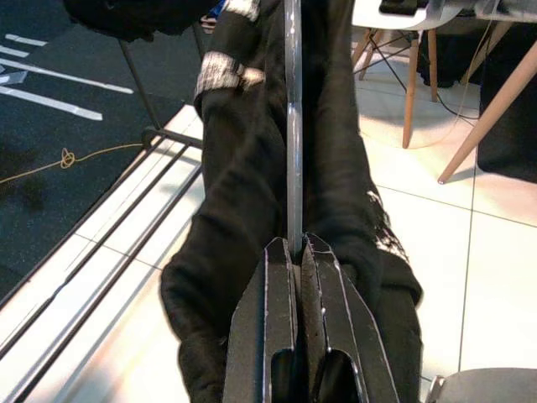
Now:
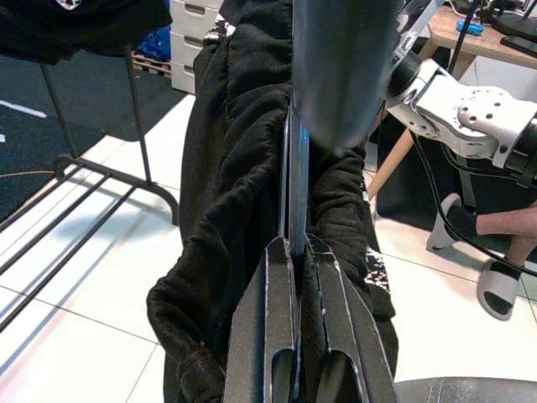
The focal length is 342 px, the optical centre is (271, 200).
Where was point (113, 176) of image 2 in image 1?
[193, 145]
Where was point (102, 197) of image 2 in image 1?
[185, 165]
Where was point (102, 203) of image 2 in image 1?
[185, 170]
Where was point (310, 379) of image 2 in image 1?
on the gripper
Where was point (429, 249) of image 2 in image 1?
out of view
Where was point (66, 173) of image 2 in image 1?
[153, 144]
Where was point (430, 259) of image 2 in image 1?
out of view
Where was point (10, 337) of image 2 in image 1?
[120, 292]
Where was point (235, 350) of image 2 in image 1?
on the gripper
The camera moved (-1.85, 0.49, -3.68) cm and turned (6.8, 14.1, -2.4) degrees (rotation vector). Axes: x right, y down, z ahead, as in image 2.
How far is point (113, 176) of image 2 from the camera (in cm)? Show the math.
Match in image 1: (193, 145)
Lens distortion: small
With the camera's turn undone = (193, 145) rotated by (-6.8, -14.1, 2.4) degrees = (101, 178)
Shift in x = 101 - 113 = -12 px
Pixels from centre = 101 - 271 = -170 px
Depth = (focal length * move right - pixels from centre * move ahead) / shift = (342 * (-1.85) - (-170) * (-3.68)) / (-12) = (-632.7 - 625.6) / (-12) = -1258.3 / (-12) = 104.9 cm
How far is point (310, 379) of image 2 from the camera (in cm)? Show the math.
Match in image 1: it moves with the camera, so can't triangulate
Estimated depth ~ 6.9 cm
